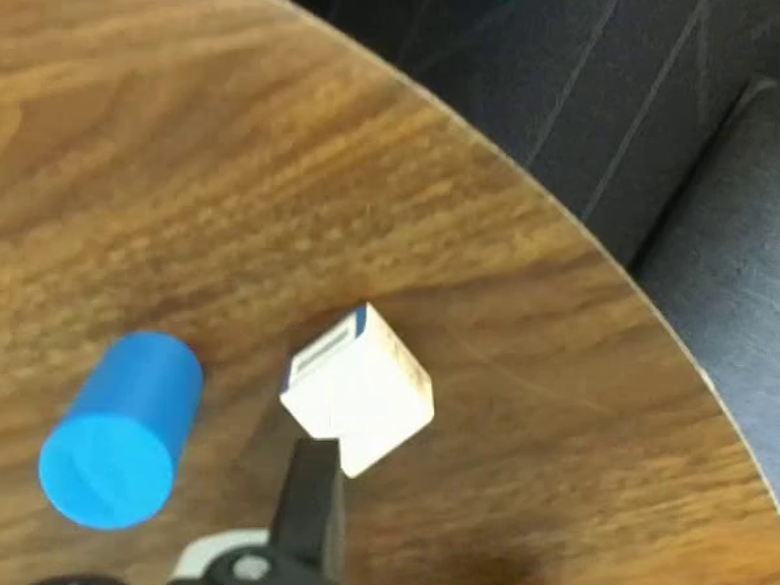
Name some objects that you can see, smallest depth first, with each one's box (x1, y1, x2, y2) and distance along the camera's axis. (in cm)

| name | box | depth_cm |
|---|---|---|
| blue cylinder | [38, 332, 203, 530] | 21.8 |
| small white box | [281, 303, 434, 477] | 24.9 |

